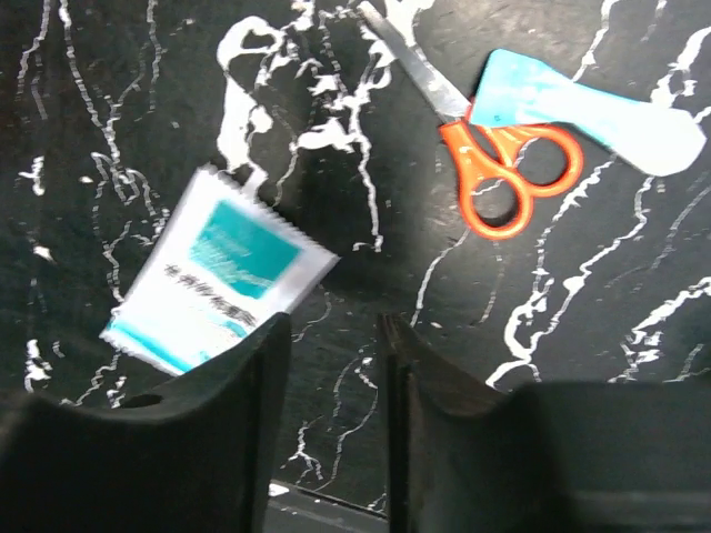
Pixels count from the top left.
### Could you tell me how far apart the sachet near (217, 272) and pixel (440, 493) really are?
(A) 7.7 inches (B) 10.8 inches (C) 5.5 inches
(C) 5.5 inches

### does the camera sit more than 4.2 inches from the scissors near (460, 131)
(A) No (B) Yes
(B) Yes

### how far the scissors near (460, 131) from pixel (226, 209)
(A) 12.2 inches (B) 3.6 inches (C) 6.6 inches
(B) 3.6 inches

